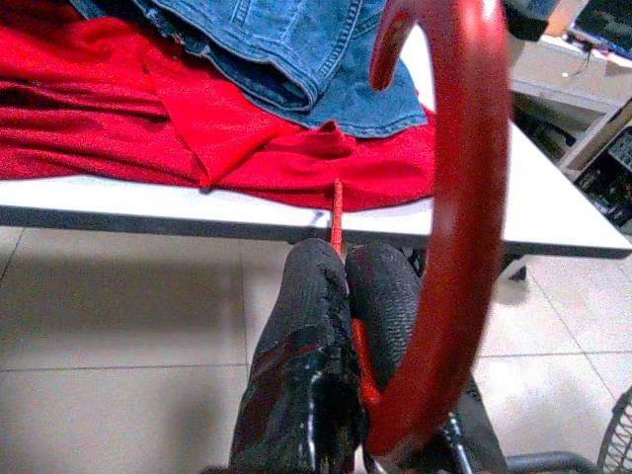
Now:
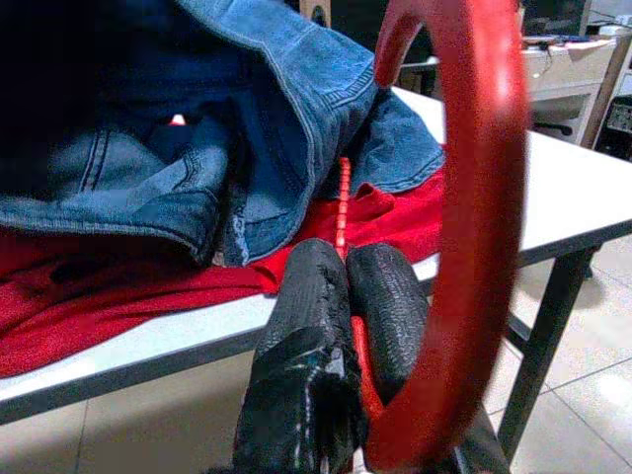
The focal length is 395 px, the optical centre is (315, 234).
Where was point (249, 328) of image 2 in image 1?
[169, 215]
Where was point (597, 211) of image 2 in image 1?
[528, 226]
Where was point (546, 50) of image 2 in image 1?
[587, 53]
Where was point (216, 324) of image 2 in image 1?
[141, 201]
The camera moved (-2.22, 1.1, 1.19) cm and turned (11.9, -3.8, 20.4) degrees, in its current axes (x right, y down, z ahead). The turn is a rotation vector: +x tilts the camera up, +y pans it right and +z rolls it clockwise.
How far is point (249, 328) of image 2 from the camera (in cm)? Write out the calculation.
Match in image 1: (169, 215)
Lens distortion: small
Without the rotation = (169, 215) rotated by (-11.9, 3.8, -20.4) degrees = (212, 343)
Shift in x = 212 - 249 = -37 px
Pixels from centre = 212 - 315 = -103 px
Depth = (focal length · move right - pixels from centre · move ahead) / shift = (395 · (-2.22) - (-103) · 1.19) / (-37) = (-876.9 - (-122.57)) / (-37) = -754.33 / (-37) = 20.4 cm
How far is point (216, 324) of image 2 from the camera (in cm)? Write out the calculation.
Match in image 1: (141, 201)
Lens distortion: small
Without the rotation = (141, 201) rotated by (-11.9, 3.8, -20.4) degrees = (182, 339)
Shift in x = 182 - 216 = -34 px
Pixels from centre = 182 - 315 = -133 px
Depth = (focal length · move right - pixels from centre · move ahead) / shift = (395 · (-2.22) - (-133) · 1.19) / (-34) = (-876.9 - (-158.27)) / (-34) = -718.63 / (-34) = 21.1 cm
